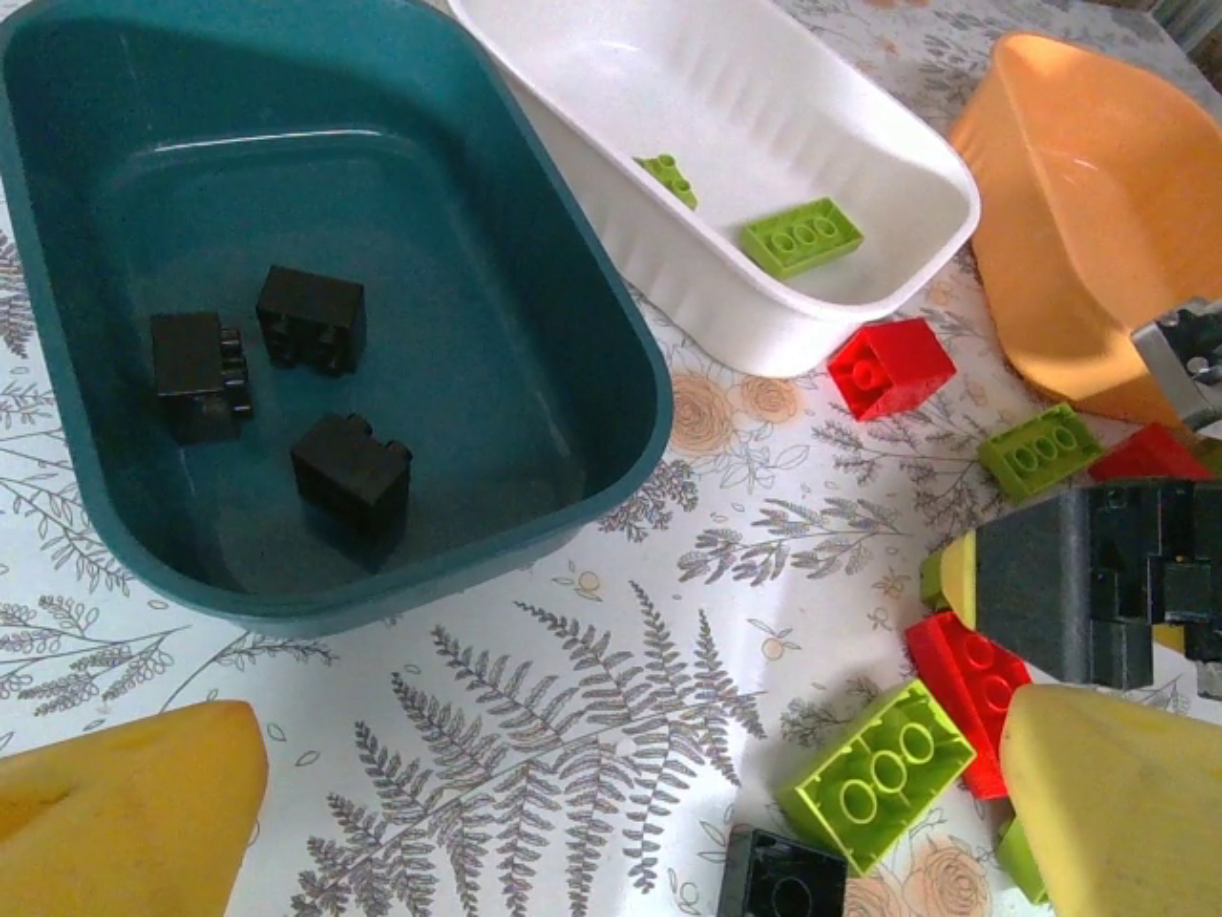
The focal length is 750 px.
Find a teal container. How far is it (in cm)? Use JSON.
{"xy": [631, 384], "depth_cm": 25.0}
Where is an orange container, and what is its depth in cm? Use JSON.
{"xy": [1089, 211], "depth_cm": 48.4}
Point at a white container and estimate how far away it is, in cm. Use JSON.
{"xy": [841, 325], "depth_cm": 28.9}
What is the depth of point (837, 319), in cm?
28.0
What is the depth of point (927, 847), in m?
0.257
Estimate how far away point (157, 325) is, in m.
0.234
